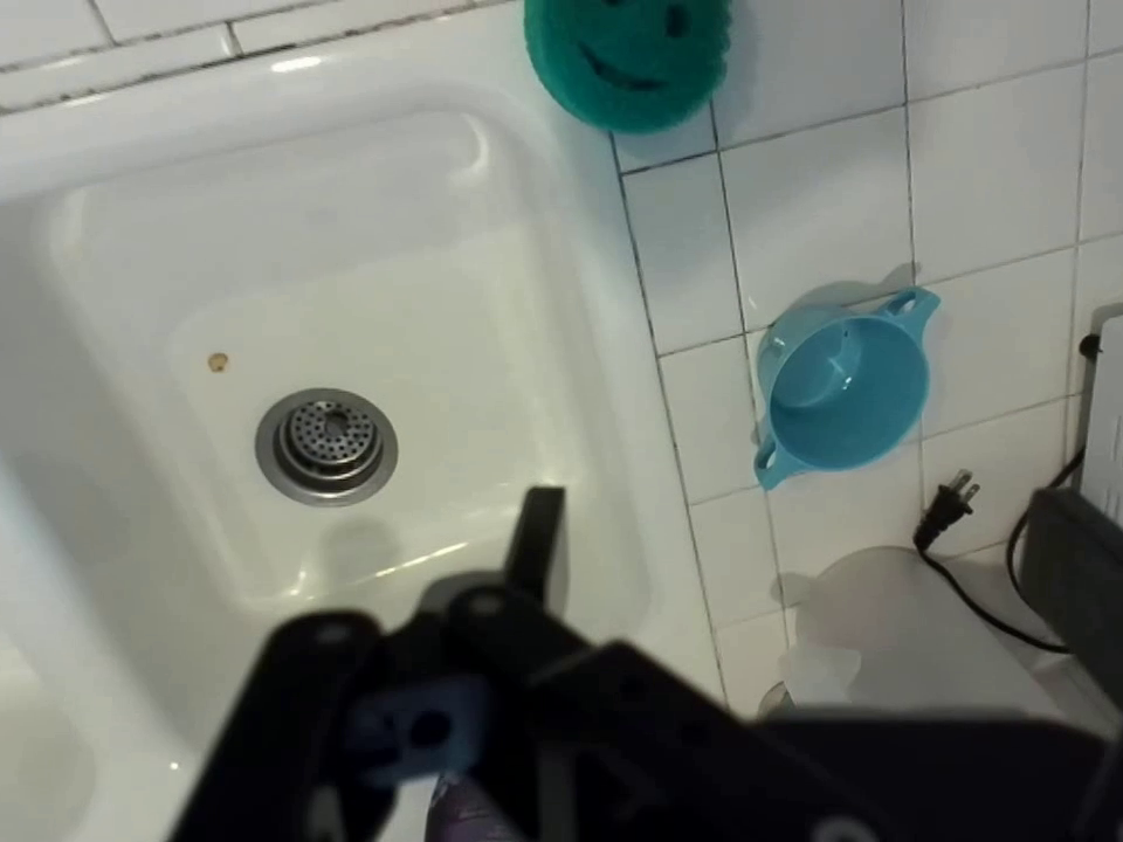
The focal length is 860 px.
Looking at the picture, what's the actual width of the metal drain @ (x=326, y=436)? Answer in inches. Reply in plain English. Edge to edge, the metal drain @ (x=326, y=436) spans 4.4 in.
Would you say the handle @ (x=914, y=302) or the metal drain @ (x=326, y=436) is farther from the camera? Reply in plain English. Of the pair the handle @ (x=914, y=302) and the metal drain @ (x=326, y=436), the one farther out is the metal drain.
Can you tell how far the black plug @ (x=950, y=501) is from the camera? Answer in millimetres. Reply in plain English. The distance from the camera to the black plug @ (x=950, y=501) is 604 mm.
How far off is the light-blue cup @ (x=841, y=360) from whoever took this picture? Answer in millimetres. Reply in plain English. From the lens, the light-blue cup @ (x=841, y=360) is about 541 mm away.
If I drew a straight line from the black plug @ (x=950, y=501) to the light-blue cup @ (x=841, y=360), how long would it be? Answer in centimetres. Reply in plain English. Measured point to point, the black plug @ (x=950, y=501) and the light-blue cup @ (x=841, y=360) are 14.5 cm apart.
